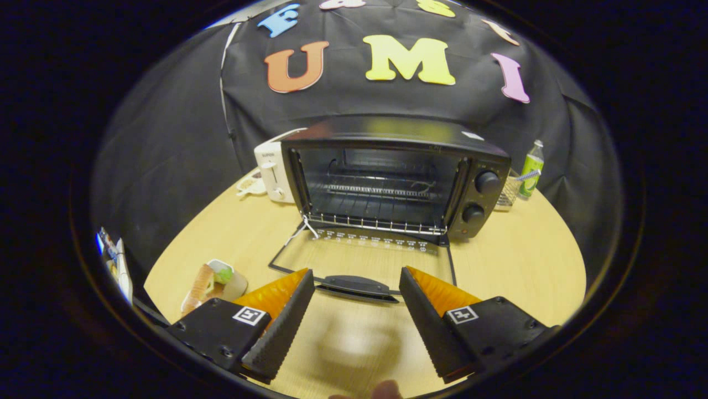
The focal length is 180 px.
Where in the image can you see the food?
(208, 282)

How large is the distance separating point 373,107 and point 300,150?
1.582 ft

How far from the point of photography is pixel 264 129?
2.167 ft

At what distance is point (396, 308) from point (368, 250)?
12.5 centimetres

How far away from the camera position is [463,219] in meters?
0.24

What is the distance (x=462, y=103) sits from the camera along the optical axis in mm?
497

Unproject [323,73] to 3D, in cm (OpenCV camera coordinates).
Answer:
(-14.4, -59.5, 51.9)

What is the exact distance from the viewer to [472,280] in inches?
8.51

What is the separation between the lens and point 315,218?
0.33 m

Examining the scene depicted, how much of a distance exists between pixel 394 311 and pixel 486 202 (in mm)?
225

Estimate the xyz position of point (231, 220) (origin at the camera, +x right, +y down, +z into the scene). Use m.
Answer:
(-0.324, 0.054, 0.365)

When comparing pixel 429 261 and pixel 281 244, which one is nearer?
pixel 429 261

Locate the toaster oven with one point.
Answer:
(387, 183)

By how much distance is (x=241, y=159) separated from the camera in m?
0.75

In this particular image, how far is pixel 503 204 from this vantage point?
340 mm

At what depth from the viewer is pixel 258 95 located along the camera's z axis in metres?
0.56

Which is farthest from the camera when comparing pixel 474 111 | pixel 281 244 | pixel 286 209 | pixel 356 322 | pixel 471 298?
pixel 474 111

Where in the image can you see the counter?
(525,266)

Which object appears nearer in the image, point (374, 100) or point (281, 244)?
point (281, 244)

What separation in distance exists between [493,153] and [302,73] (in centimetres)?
76.3
